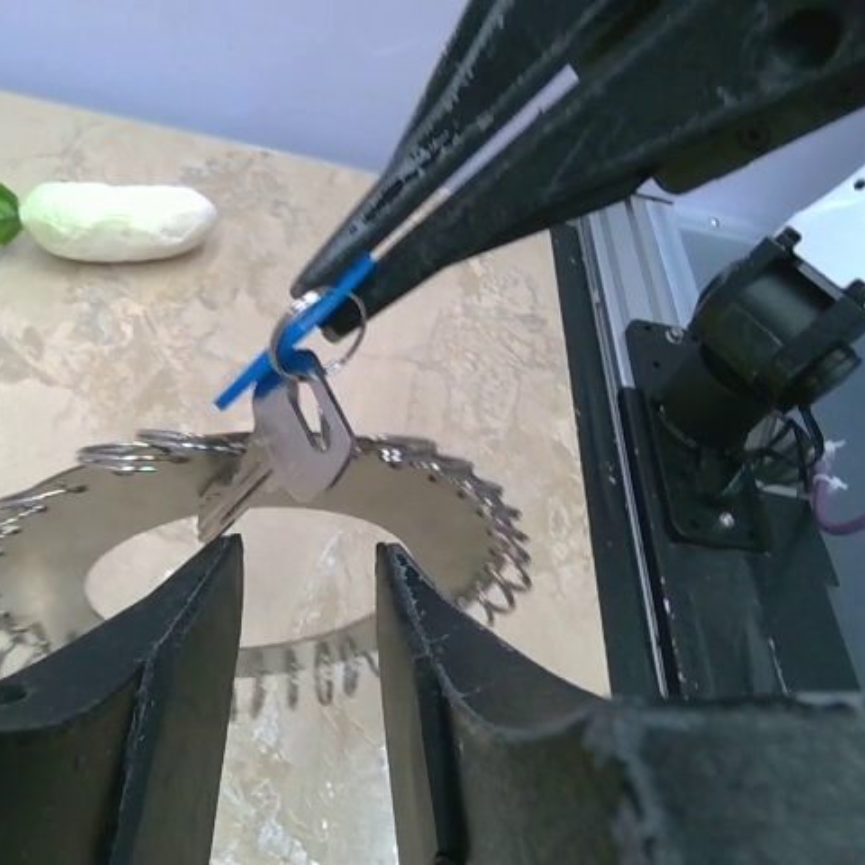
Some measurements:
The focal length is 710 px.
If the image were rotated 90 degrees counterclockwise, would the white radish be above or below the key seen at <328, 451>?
below

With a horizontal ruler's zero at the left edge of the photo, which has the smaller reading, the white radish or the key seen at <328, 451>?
the white radish

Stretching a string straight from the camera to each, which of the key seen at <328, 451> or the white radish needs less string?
the key

